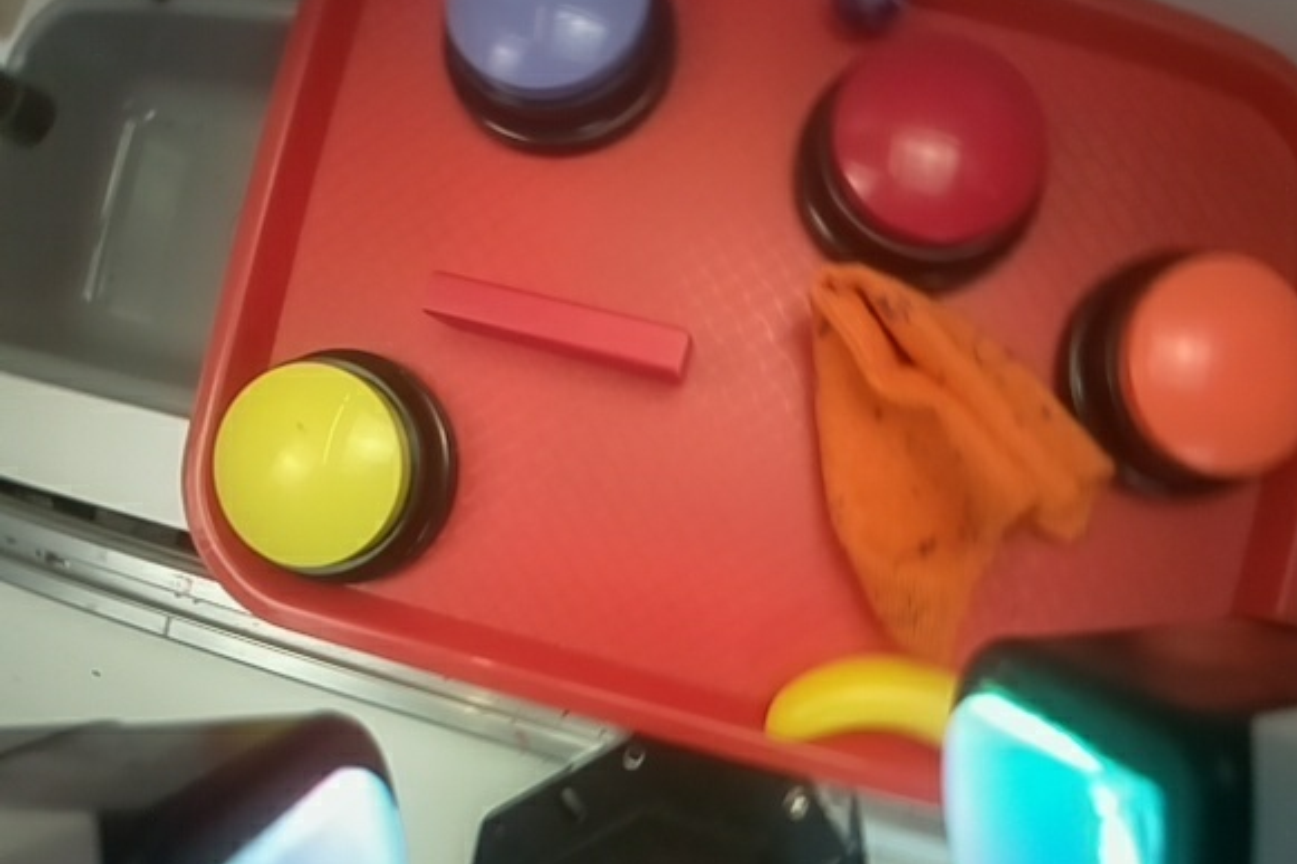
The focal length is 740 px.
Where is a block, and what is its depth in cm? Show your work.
Location: (556, 322)
Edges: (426, 289), (688, 357)
Size in pixels = √((688 - 426)² + (357 - 289)²) = 271 px
Real size ≈ 9.0 cm
Distance = focal length × real size / size in pixels = 740 × 9.0 / 271 = 24.6 cm
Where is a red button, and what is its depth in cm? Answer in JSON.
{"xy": [932, 144], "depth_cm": 23.1}
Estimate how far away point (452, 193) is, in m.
0.276
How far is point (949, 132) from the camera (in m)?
0.231
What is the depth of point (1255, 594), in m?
0.251
